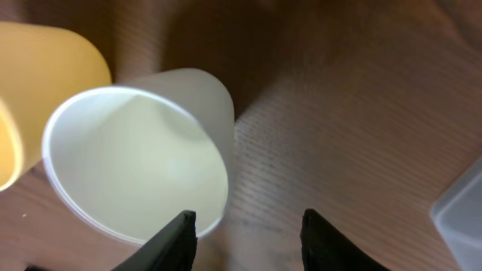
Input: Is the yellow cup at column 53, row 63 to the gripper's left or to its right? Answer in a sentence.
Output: Relative to the gripper, the yellow cup at column 53, row 63 is on the left.
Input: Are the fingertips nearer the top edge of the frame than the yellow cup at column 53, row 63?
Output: No.
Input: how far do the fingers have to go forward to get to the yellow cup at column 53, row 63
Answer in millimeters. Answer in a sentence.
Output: In the pointing direction, the distance still to close between the jaws and the yellow cup at column 53, row 63 is 53 mm.
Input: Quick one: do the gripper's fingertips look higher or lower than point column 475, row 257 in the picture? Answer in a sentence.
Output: In the picture, the gripper's fingertips appear higher than point column 475, row 257.
